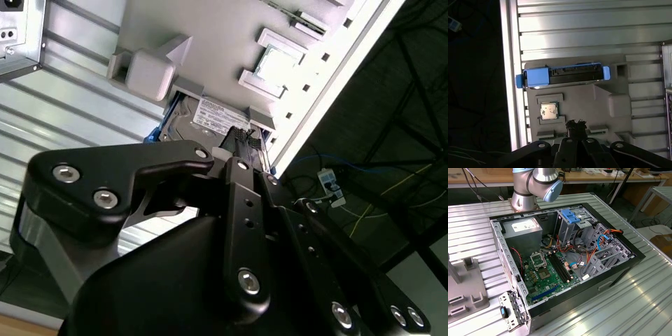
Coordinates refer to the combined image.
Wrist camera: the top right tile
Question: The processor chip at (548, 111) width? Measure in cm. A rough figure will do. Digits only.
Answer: 4

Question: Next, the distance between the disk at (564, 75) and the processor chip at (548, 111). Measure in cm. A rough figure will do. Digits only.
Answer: 16

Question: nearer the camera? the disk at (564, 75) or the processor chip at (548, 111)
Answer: disk

